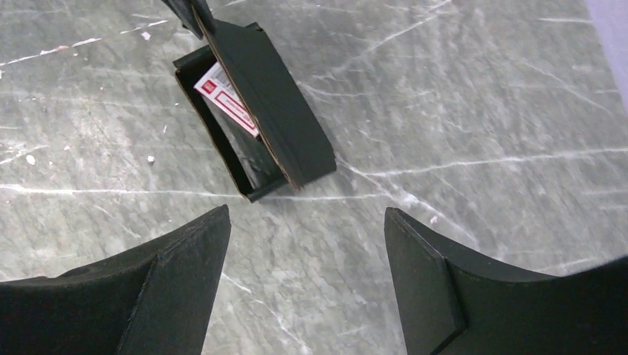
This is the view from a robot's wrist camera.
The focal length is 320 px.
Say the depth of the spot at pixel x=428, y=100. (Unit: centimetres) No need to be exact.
32 centimetres
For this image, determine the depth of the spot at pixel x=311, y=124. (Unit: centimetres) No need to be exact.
27 centimetres
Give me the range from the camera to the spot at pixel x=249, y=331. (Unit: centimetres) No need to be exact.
28 centimetres
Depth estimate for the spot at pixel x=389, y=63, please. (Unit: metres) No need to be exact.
0.32 metres
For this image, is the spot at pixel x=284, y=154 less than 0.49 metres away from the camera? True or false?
true
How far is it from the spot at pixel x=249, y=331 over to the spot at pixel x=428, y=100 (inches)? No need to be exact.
11 inches
